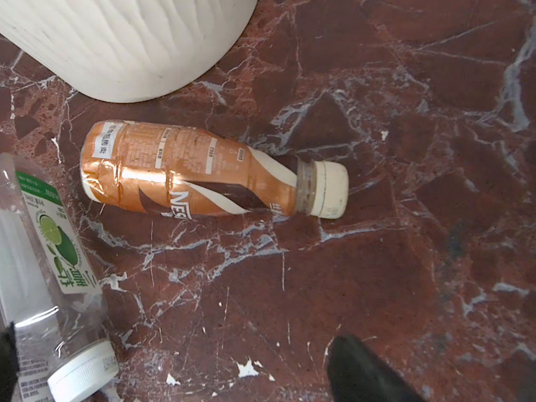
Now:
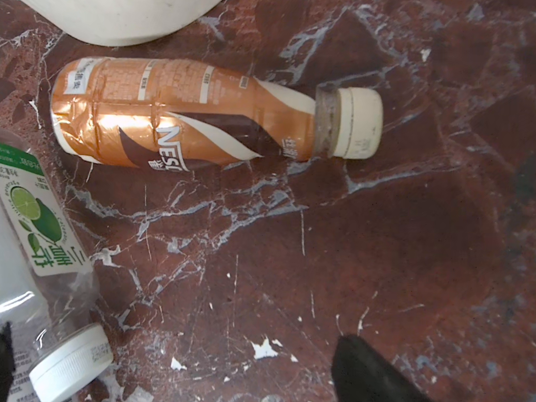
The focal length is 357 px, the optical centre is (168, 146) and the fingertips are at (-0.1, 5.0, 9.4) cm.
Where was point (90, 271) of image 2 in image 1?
[99, 293]
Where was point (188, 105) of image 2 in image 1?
[196, 175]
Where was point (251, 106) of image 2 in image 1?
[246, 177]
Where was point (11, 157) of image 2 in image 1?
[38, 189]
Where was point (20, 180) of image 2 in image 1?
[46, 210]
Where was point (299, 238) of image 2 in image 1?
[280, 276]
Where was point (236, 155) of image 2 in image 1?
[232, 211]
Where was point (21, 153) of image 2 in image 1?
[45, 185]
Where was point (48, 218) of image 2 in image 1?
[67, 244]
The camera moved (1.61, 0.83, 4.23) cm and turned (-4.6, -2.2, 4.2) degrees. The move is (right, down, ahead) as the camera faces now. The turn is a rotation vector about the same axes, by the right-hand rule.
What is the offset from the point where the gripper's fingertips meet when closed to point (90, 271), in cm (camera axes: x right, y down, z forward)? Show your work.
Match in image 1: (99, 293)
Lens distortion: small
Without the rotation = (99, 293) rotated by (4.6, 2.2, -4.2) degrees = (124, 264)
Disparity in x = 124 - 90 = 34 px
Pixels from centre = 124 - 168 = -44 px
Depth = (focal length * move right - pixels from centre * move ahead) / disparity = (357 * 1.61 - (-44) * 4.23) / 34 = (574.77 - (-186.12)) / 34 = 760.89 / 34 = 22.4 cm
Right of the camera ~ -4.9 cm
Down from the camera ~ 7.3 cm
Offset = (right, down, depth) - fingertips = (-4.9, 7.3, 22.4) - (-0.1, 5.0, 9.4) = (-4.8, 2.3, 13.0) cm
If I closed now, would that point be between the fingertips? no
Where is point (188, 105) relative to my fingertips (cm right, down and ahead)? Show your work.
Match in image 1: (196, 175)
Lens distortion: small, but non-square pixels can throw off triangulation
Estimated depth ~ 17.0 cm
Right of the camera ~ 1.0 cm
Down from the camera ~ -1.8 cm
Offset = (right, down, depth) - fingertips = (1.0, -1.8, 17.0) - (-0.1, 5.0, 9.4) = (1.1, -6.8, 7.6) cm
If I closed now, would that point be between the fingertips? no
